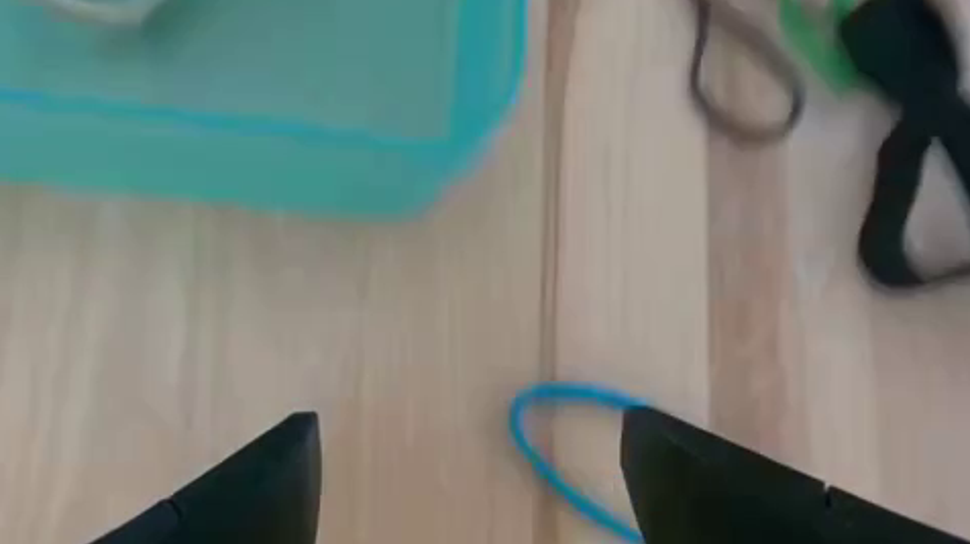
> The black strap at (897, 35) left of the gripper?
no
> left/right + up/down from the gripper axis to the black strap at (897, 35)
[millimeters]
121 to the right; 66 up
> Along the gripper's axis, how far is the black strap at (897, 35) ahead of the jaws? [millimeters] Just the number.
94
